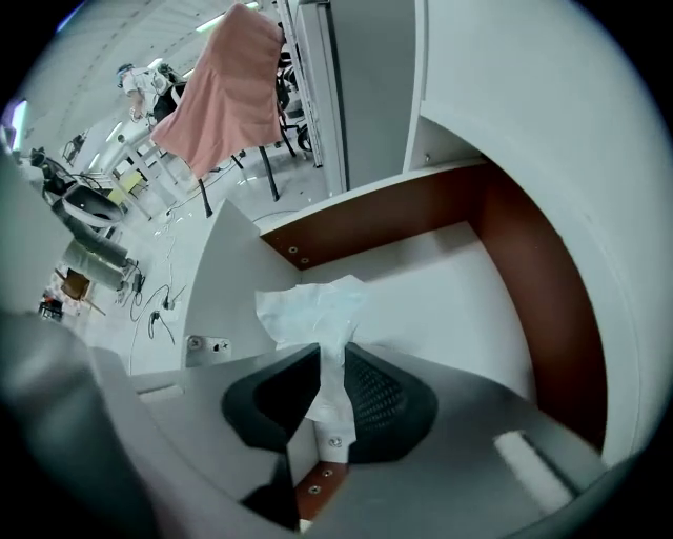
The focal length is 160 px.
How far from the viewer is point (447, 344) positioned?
0.500 ft

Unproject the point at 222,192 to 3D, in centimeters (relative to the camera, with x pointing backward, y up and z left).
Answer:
(-100.8, 58.9, 87.8)

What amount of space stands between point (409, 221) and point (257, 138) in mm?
810

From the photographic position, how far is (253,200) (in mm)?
869

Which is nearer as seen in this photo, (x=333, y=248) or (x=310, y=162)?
(x=333, y=248)

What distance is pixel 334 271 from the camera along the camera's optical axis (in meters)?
0.238

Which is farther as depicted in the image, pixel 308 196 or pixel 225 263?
pixel 308 196

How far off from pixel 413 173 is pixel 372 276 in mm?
137

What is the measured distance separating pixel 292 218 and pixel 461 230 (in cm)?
23.5

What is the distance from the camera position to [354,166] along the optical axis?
1.506ft

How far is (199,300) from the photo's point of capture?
0.098 metres

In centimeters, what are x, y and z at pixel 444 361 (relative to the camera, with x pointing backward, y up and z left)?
(-14.6, -10.8, -12.5)

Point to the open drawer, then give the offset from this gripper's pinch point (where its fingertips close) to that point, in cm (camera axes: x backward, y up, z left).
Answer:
(452, 284), offset (-7.1, 3.1, -15.8)

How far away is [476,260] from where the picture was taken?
0.175 meters

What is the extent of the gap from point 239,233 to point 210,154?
2.810 ft

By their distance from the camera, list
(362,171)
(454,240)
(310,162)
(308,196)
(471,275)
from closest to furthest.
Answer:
(471,275)
(454,240)
(362,171)
(308,196)
(310,162)

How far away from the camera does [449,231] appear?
0.664 ft

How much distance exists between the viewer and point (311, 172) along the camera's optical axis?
93.8 centimetres
